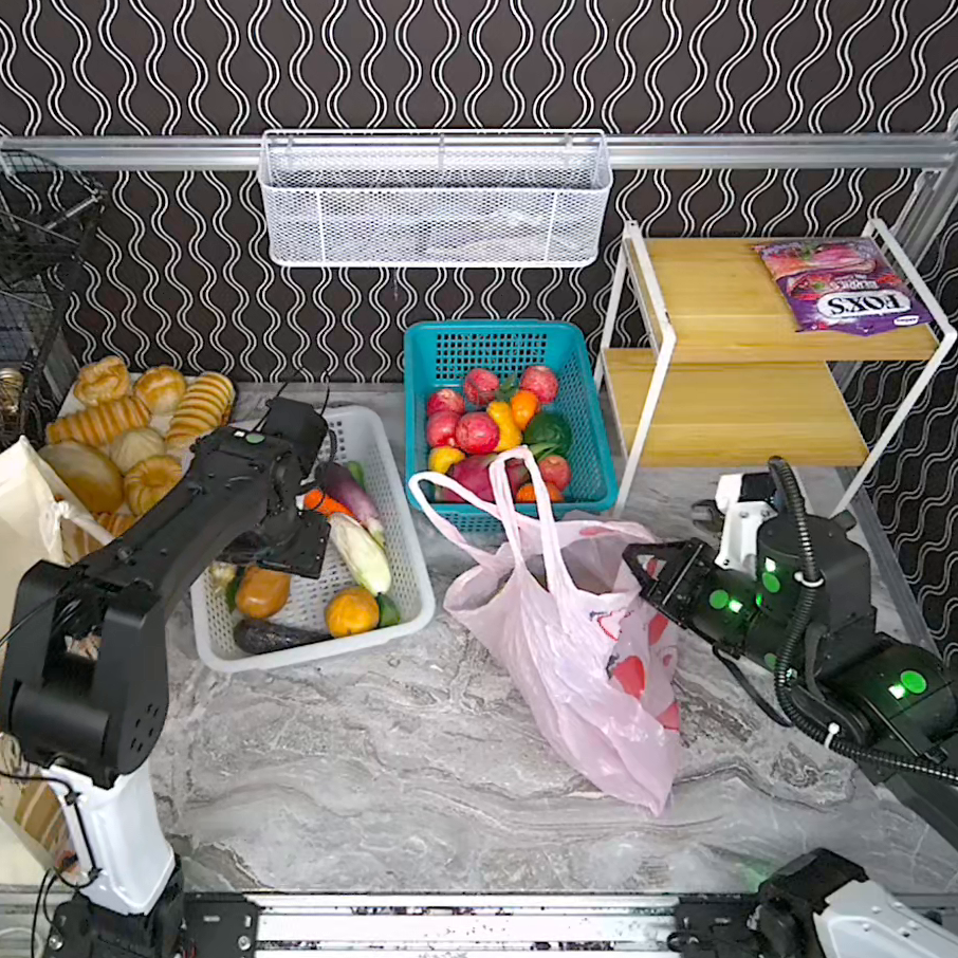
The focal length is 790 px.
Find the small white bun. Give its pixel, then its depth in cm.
(130, 447), 109.1 cm
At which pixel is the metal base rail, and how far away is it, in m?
(601, 942), 0.769 m
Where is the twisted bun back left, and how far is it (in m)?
(100, 380), 1.180 m
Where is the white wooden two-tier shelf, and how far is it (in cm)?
(720, 351), 80.5 cm
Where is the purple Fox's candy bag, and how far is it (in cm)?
(849, 283), 82.2 cm
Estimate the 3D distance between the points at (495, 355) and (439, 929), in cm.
75.9
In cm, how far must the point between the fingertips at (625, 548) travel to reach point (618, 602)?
6.0
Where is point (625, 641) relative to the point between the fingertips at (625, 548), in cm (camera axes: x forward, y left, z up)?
4.4, -1.2, -9.6
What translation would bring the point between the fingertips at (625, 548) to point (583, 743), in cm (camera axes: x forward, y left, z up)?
3.6, 3.1, -19.5
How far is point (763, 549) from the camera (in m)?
0.543
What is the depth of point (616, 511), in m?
1.002
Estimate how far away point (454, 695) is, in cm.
92.3
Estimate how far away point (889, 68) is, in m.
0.895
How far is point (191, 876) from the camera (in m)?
0.804
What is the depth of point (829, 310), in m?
0.806
